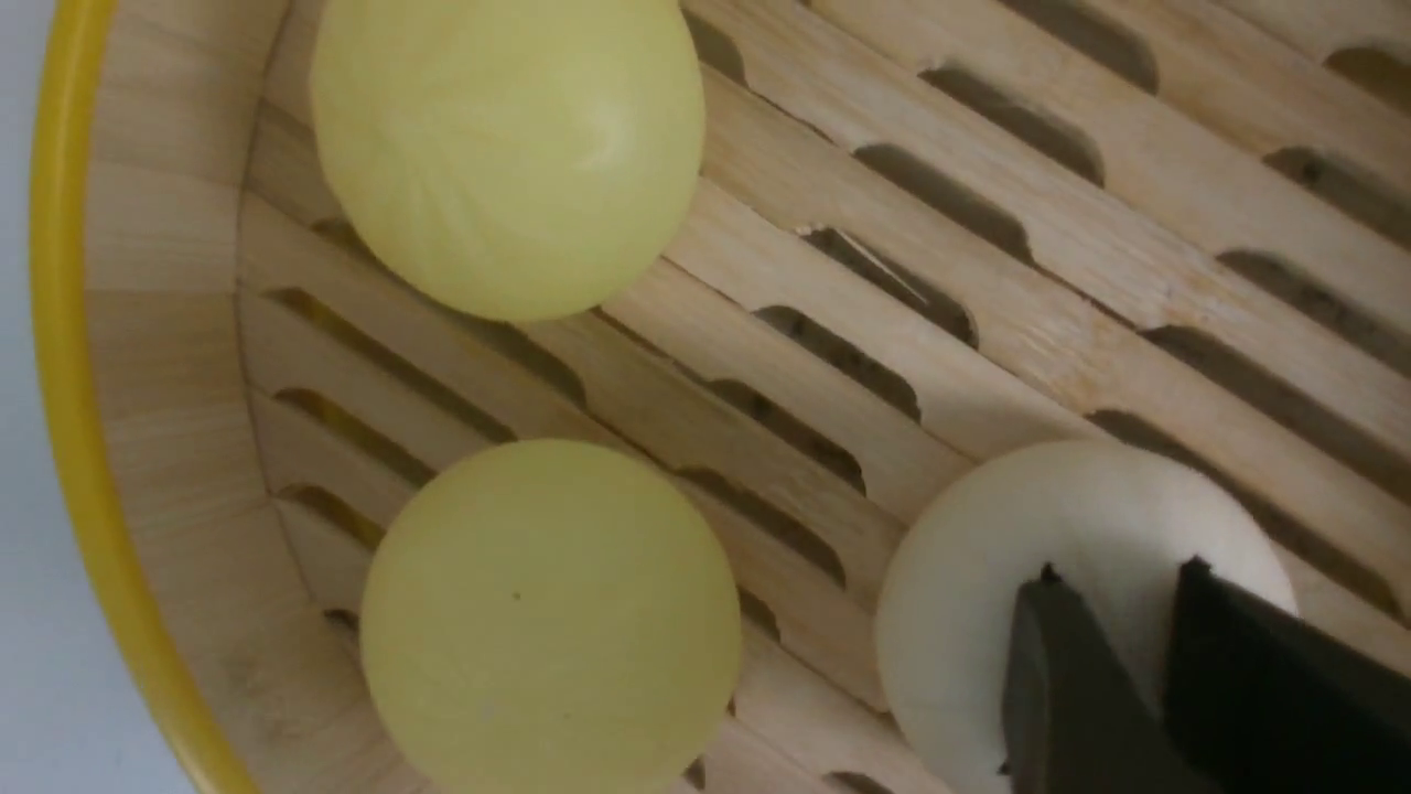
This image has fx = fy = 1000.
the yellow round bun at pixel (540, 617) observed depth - 0.133 m
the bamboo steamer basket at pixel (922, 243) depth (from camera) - 0.150 m
